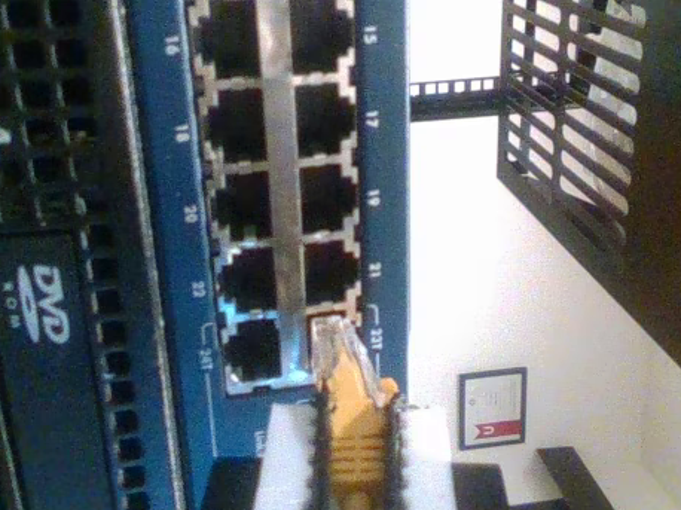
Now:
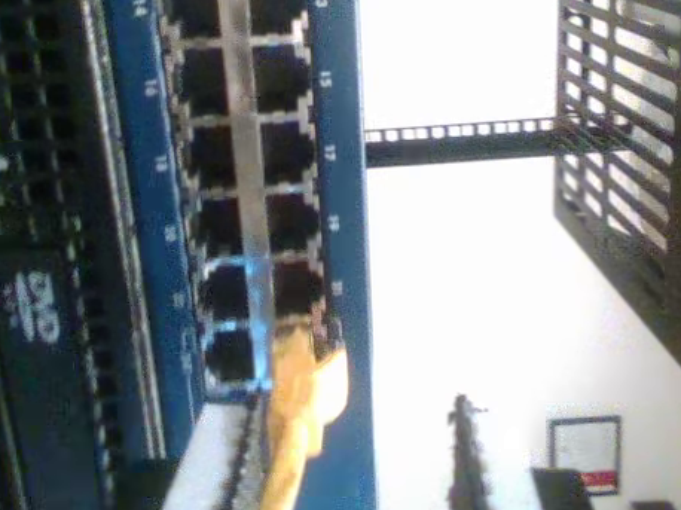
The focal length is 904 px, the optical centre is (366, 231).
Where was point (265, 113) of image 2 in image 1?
[301, 75]
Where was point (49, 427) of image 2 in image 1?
[56, 439]
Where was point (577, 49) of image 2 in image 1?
[523, 6]
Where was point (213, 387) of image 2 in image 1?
[235, 385]
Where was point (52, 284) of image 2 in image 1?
[61, 277]
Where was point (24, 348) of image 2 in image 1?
[28, 352]
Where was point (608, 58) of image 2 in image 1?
[563, 16]
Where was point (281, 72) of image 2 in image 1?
[320, 27]
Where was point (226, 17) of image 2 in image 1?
out of view
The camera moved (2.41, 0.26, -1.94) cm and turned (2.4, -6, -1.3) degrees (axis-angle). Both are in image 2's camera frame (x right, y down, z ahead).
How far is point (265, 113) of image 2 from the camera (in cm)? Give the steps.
Match in image 1: (301, 75)
Lens distortion: small
Corrected for the turn = (301, 75) rotated by (-2.4, 6, 1.3) degrees = (399, 114)
Shift in x = 399 - 265 = 134 px
Pixels from centre = 399 - 366 = 33 px
Depth = (focal length × move right - pixels from centre × move ahead) / shift = (904 × 2.41 - 33 × (-1.94)) / 134 = (2178.64 - (-64.02)) / 134 = 2242.66 / 134 = 16.7 cm
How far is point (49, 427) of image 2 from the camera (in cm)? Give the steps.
Match in image 1: (56, 439)
Lens distortion: small
Corrected for the turn = (56, 439) rotated by (-2.4, 6, 1.3) degrees = (151, 467)
Shift in x = 151 - 49 = 102 px
Pixels from centre = 151 - 366 = -215 px
Depth = (focal length × move right - pixels from centre × move ahead) / shift = (904 × 2.41 - (-215) × (-1.94)) / 102 = (2178.64 - 417.1) / 102 = 1761.54 / 102 = 17.3 cm
